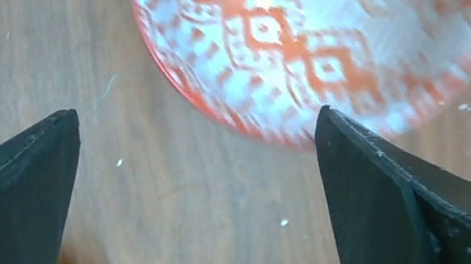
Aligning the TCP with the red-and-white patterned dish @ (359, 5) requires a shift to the right.
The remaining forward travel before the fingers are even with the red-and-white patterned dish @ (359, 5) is 6.4 centimeters.
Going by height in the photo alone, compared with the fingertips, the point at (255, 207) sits lower.
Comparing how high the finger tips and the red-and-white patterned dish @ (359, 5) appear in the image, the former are lower.
